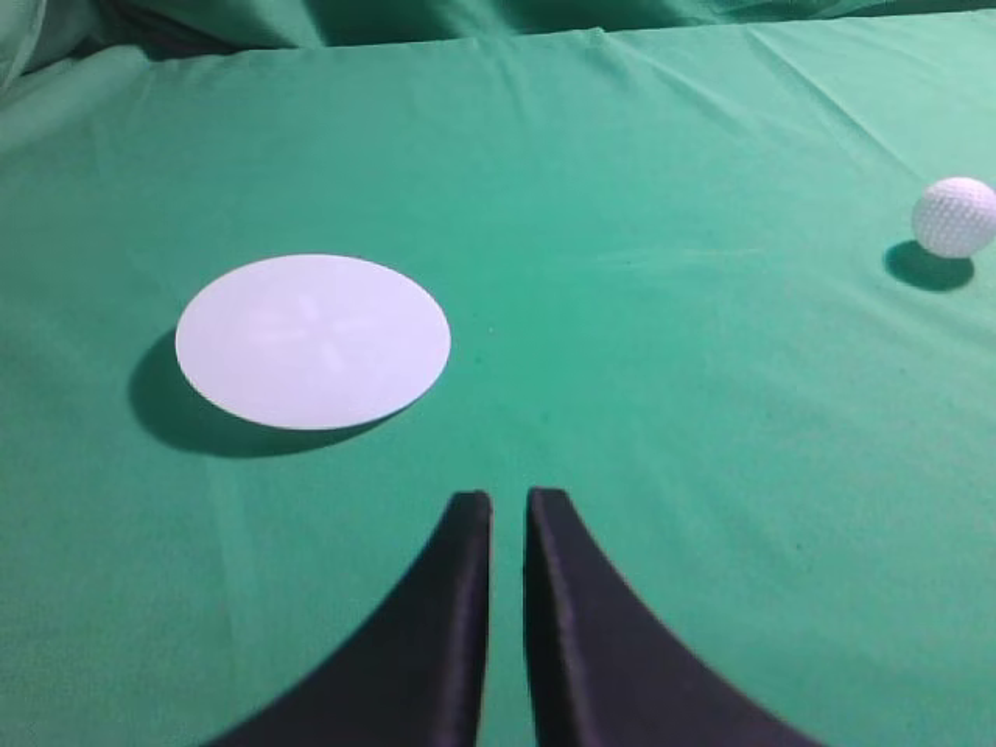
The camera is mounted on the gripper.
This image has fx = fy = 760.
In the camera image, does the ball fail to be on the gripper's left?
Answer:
yes
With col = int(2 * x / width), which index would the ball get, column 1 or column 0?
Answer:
column 1
